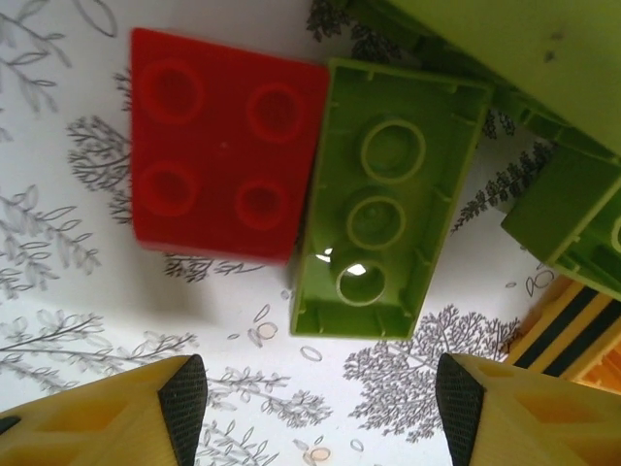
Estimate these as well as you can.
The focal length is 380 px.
### Should the end effector go left or right so it's aligned with the red brick at (223,146)?
Left.

### Which way and how far, on each of its three axes, should the hand travel to reach the lime green brick at (383,228) in centimetres? Spell it out.
One centimetre right; four centimetres up; one centimetre forward.

### The red brick at (223,146) - up or down from the gripper axis in the wrist image?
Up.

